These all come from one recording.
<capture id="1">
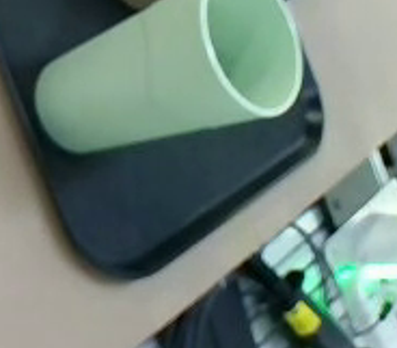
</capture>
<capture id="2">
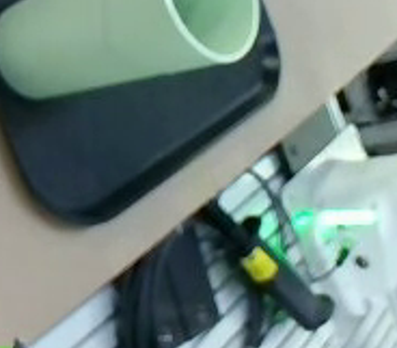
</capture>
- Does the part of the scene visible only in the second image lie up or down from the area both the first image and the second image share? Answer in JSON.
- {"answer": "down"}
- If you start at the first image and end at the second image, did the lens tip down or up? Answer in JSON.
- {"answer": "down"}
